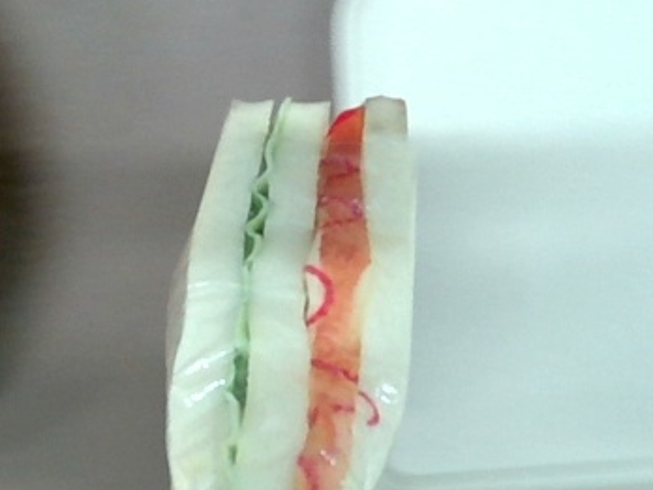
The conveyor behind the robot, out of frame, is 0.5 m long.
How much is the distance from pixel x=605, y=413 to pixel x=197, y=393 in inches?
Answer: 11.0
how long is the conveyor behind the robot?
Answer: The conveyor behind the robot is 0.5 m long.
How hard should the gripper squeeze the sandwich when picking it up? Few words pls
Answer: Very gently, it's soft
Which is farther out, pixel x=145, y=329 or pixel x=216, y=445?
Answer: pixel x=145, y=329
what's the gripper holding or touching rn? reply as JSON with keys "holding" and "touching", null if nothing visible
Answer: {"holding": null, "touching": null}
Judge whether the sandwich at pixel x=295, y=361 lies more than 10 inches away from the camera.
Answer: no
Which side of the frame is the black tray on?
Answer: There's no black tray in view; the tray-like thing on the right is white.
